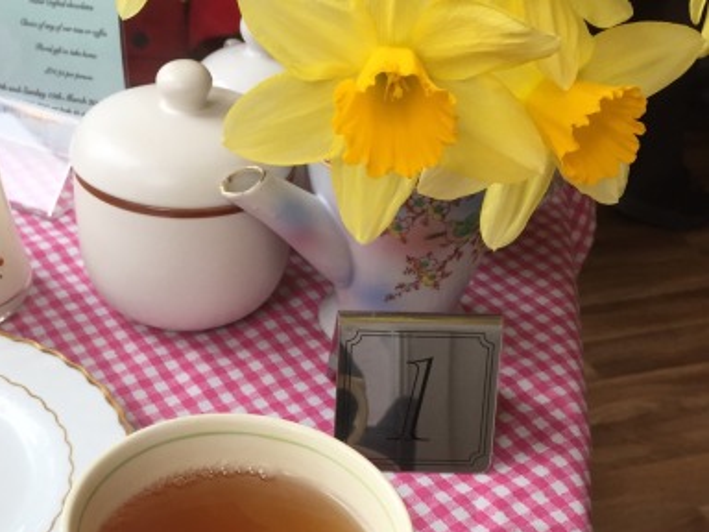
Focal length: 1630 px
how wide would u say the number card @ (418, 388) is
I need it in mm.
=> 60
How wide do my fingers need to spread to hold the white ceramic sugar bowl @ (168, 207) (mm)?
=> 93
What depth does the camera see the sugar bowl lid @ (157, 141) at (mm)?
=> 592
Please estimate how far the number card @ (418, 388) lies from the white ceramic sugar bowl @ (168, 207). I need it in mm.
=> 112
